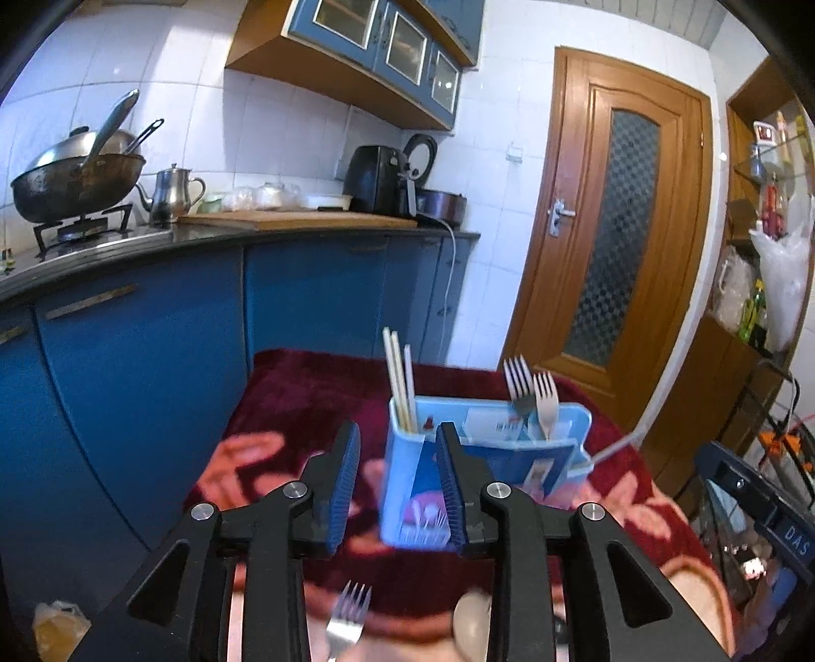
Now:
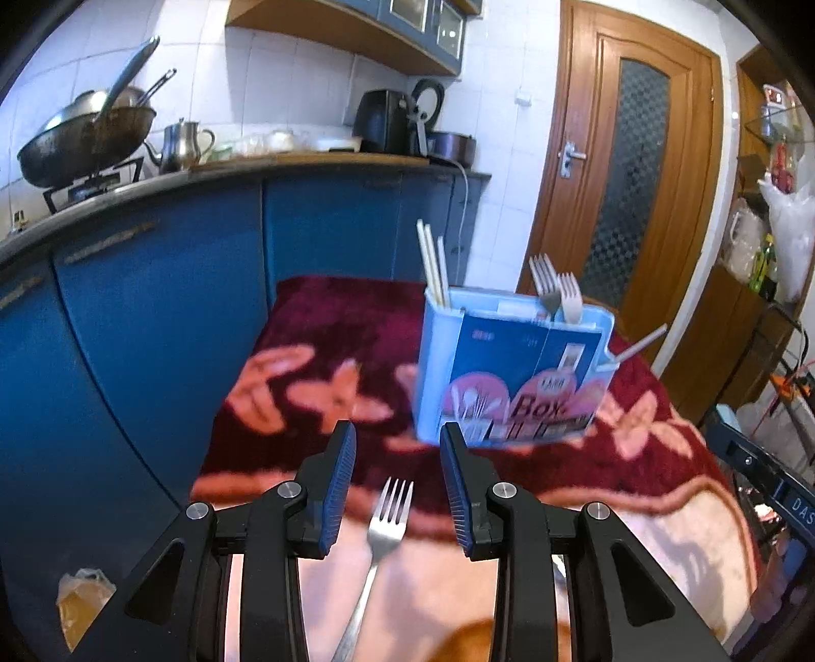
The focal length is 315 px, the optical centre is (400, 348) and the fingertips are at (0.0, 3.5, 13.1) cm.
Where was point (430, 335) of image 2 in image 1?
[391, 455]
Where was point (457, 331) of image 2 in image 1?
[417, 454]
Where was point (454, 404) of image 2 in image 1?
[415, 515]
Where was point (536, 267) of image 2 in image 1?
[510, 369]
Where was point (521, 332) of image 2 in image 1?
[485, 454]
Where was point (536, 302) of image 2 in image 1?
[508, 406]
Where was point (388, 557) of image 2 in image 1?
[345, 653]
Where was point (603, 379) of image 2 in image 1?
[575, 482]
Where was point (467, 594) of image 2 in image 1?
out of view
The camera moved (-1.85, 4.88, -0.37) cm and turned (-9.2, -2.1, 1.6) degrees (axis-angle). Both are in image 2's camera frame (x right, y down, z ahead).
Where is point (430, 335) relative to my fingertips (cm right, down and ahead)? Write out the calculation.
Match in image 1: (391, 455)
Lens distortion: small
With the camera's turn undone = (391, 455) rotated by (9.2, 2.1, -1.6) degrees = (405, 401)
Disparity in y = 401 - 335 = 66 px
Pixels from centre = 401 - 348 = 53 px
Depth = (focal length * move down - pixels from centre * move ahead) / disparity = (315 * 4.88 - 53 * (-0.37)) / 66 = (1537.2 - (-19.61)) / 66 = 1556.81 / 66 = 23.6 cm
Right of the camera = (x - centre x) * depth / focal length = (430 - 400) * 23.6 / 315 = 2.2 cm
Down from the camera = (y - centre y) * depth / focal length = (335 - 348) * 23.6 / 315 = -1.0 cm
From the fingertips = (right, down, depth) - fingertips = (2.2, -1.0, 23.6) - (0.0, 3.5, 13.1) = (2.2, -4.5, 10.5) cm
Is that point where the fingertips would close? no
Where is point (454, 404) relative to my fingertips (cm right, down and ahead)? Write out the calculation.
Match in image 1: (415, 515)
Lens distortion: too large to triangulate
Depth by eye ≈ 23.8 cm
Right of the camera = (x - centre x) * depth / focal length = (454 - 400) * 23.8 / 315 = 4.1 cm
Down from the camera = (y - centre y) * depth / focal length = (404 - 348) * 23.8 / 315 = 4.2 cm
From the fingertips = (right, down, depth) - fingertips = (4.1, 4.2, 23.8) - (0.0, 3.5, 13.1) = (4.1, 0.7, 10.7) cm
Is that point where the fingertips would close? no
